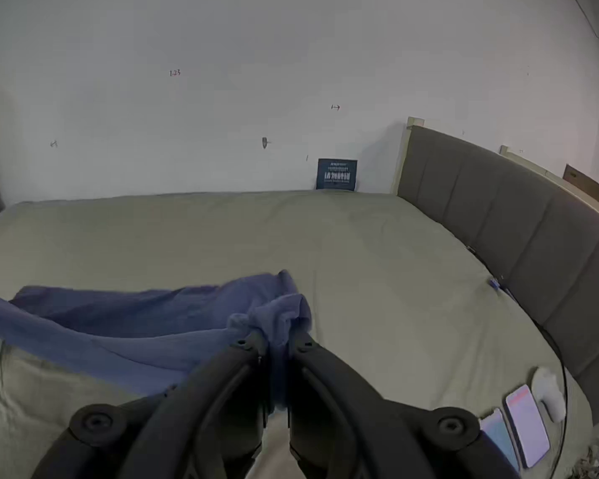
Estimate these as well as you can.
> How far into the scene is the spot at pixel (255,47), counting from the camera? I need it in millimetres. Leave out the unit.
647
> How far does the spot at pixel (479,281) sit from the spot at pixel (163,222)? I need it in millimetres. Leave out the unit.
872
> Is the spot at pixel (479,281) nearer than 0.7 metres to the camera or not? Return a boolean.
True
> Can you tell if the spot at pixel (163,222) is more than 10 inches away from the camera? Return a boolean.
True
